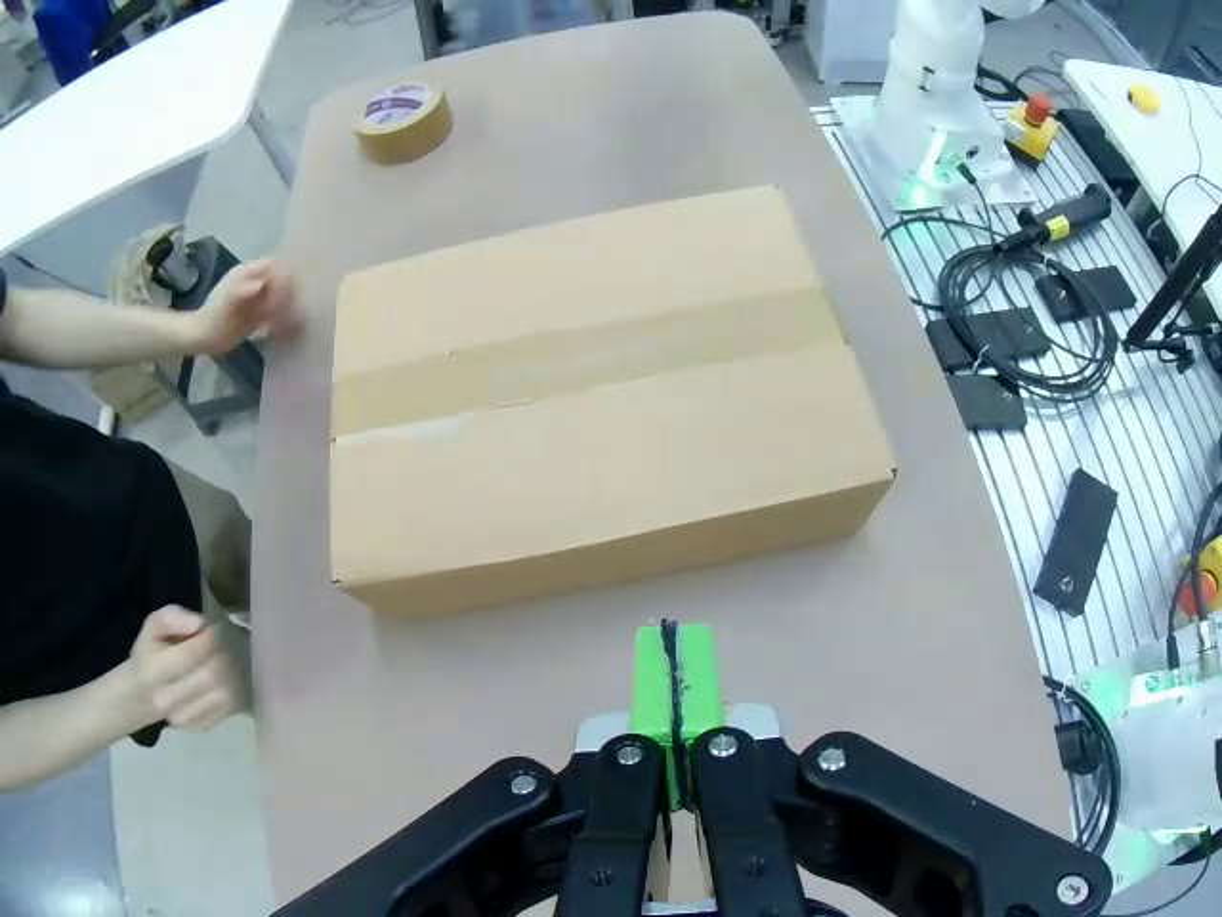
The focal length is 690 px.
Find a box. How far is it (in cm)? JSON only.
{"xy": [621, 396], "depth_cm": 43.3}
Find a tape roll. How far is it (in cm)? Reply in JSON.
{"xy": [405, 123], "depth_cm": 65.9}
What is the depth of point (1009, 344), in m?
0.69
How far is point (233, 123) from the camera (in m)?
0.84
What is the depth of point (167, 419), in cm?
173.7
